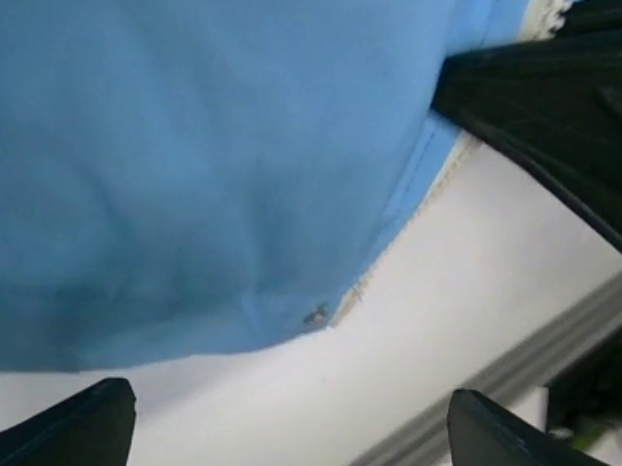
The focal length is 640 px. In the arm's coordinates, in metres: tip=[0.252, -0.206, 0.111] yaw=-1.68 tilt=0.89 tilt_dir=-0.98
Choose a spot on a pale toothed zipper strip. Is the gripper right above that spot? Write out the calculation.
Pale toothed zipper strip: at (549, 4)
Spot straight below the gripper: (93, 296)
Offset right in the image ≈ 0.062 m
Offset up in the image ≈ 0.086 m
Image right, in the arm's axes = (cos(yaw), sin(yaw)) = (cos(-1.68), sin(-1.68)) = (-0.109, -0.994)
Image up, in the arm's axes = (-sin(yaw), cos(yaw)) = (0.994, -0.109)
Move = offset right × image right + offset up × image up = 0.062 × (-0.109, -0.994) + 0.086 × (0.994, -0.109) = (0.079, -0.071) m
New position = tip + move = (0.252, -0.206) + (0.079, -0.071) = (0.331, -0.277) m
Length of the move = √(0.079² + (-0.071)²) = 0.106 m
Lined up (within 0.02 m)? 0.106 ≥ 0.02, so no
